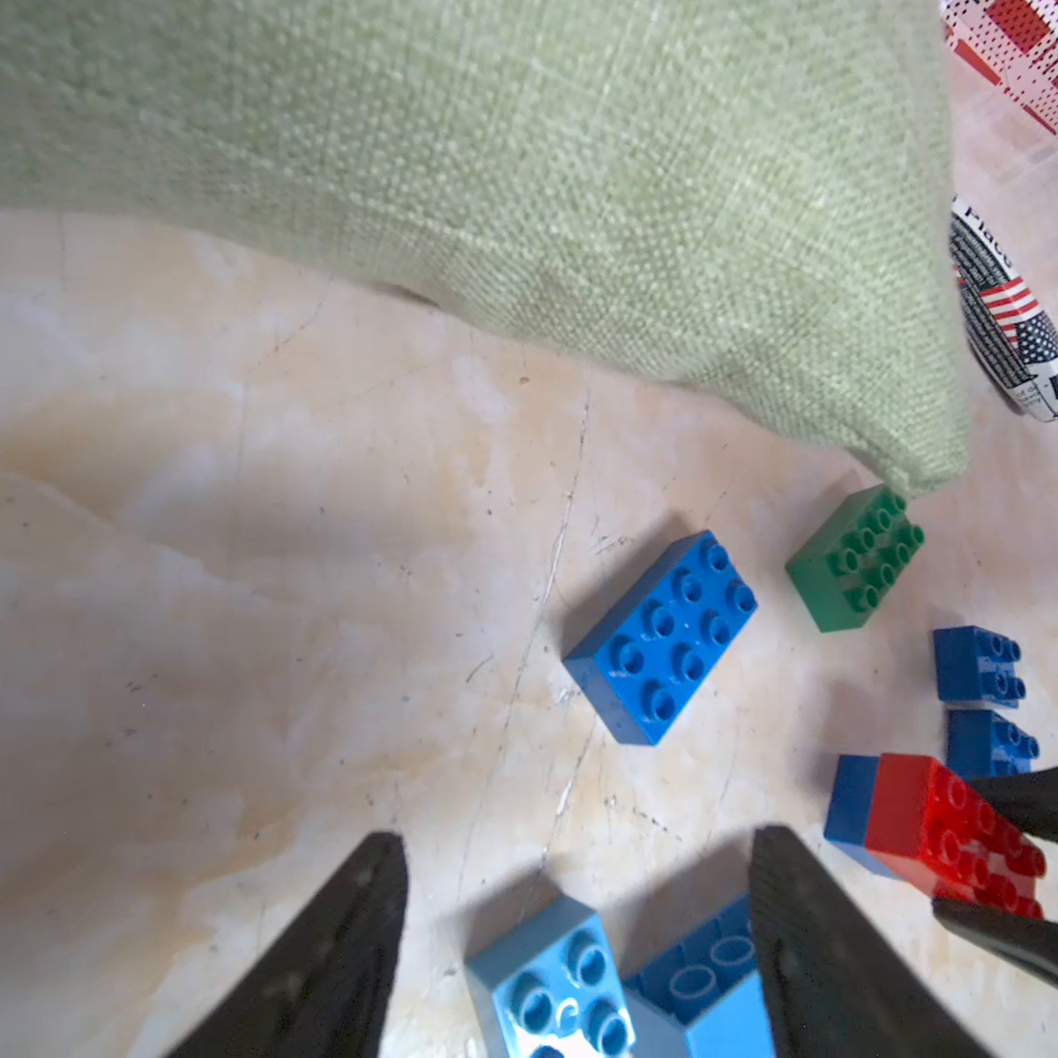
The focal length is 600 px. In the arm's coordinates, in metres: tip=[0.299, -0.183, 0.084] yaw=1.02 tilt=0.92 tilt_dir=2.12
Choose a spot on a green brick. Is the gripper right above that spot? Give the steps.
Green brick: pixel (852, 560)
Where the gripper would land: (429, 812)
Offset right in the picture: about 0.158 m
Offset up in the picture: about 0.079 m
Picture right, in the arm's axes = (cos(yaw), sin(yaw)) = (cos(1.02), sin(1.02)) = (0.523, 0.852)
Picture up, in the arm's axes = (-sin(yaw), cos(yaw)) = (-0.852, 0.523)
Move = offset right * picture right + offset up * picture up = 0.158 * (0.523, 0.852) + 0.079 * (-0.852, 0.523) = (0.015, 0.176) m
Target = tip + move = (0.299, -0.183) + (0.015, 0.176) = (0.314, -0.007) m
Length of the move = sqrt(0.015^2 + 0.176^2) = 0.177 m
Lined up (within 0.02 m)? 0.177 >= 0.02, so no
